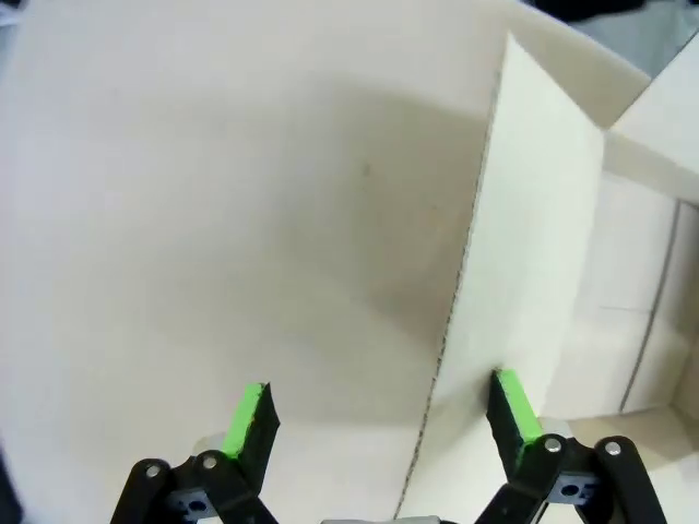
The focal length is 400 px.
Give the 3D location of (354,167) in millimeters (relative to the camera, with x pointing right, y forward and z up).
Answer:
(3, 254, 66)

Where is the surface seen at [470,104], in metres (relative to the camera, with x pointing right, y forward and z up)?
(0.086, 0.257, 0.116)

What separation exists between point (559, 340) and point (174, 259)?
234 millimetres

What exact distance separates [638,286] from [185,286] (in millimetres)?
404

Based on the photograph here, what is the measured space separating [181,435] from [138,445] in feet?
0.144

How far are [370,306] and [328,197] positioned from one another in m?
0.081

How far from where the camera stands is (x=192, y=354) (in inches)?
10.33

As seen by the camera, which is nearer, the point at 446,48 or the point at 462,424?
the point at 462,424

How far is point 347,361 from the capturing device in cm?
28.4

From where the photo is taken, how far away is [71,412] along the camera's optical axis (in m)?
0.254

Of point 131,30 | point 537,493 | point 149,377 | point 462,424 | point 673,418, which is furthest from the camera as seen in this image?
point 673,418

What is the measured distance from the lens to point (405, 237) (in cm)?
27.0

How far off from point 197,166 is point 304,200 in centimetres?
7.4

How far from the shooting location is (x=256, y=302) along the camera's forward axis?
26.3cm

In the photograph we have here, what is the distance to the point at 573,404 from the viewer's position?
33.8 cm

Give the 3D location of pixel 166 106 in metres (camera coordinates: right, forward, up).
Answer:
(-0.120, 0.226, 0.106)

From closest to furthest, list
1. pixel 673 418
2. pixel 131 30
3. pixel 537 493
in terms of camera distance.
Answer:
pixel 537 493, pixel 131 30, pixel 673 418

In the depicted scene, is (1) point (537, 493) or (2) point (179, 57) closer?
(1) point (537, 493)

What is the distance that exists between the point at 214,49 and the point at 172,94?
41mm

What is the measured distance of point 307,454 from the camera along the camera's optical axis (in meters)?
0.297

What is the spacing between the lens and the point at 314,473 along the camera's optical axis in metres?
0.302

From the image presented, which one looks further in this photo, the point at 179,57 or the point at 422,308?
the point at 422,308

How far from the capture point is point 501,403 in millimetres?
122
